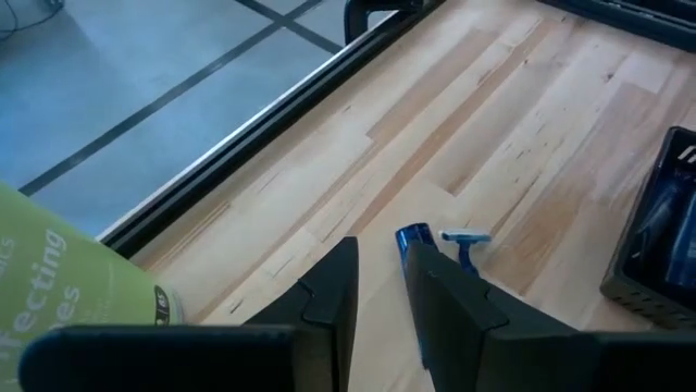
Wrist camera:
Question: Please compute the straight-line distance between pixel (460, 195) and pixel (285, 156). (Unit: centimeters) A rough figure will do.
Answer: Roughly 18 cm

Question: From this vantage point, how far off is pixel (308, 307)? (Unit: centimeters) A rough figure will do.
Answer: Roughly 6 cm

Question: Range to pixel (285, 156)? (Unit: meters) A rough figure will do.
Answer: Roughly 0.36 m

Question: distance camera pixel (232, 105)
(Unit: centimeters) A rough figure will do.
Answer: Roughly 164 cm

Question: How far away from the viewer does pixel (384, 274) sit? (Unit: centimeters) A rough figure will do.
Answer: Roughly 29 cm

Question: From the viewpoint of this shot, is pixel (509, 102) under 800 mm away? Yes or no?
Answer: Yes

